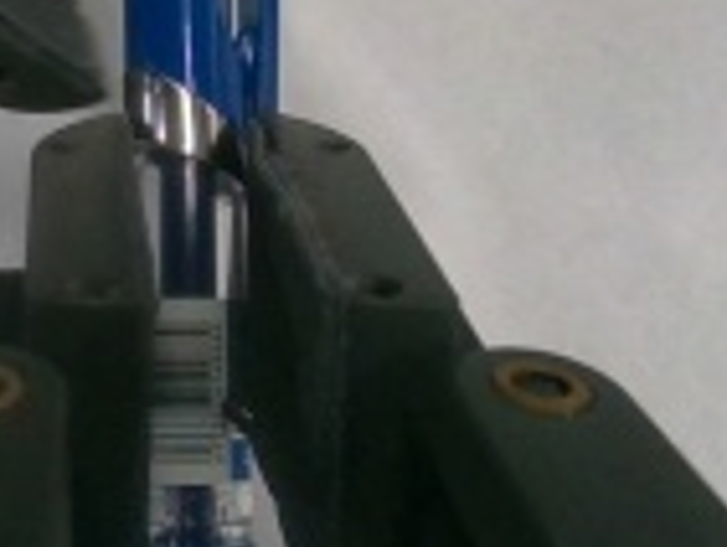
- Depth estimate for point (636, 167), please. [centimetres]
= 16.4
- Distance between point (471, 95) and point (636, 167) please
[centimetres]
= 2.4
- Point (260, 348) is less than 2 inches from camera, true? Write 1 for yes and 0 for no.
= 0
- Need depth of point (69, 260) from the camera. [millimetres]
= 75
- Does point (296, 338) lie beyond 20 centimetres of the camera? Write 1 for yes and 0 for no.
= 0
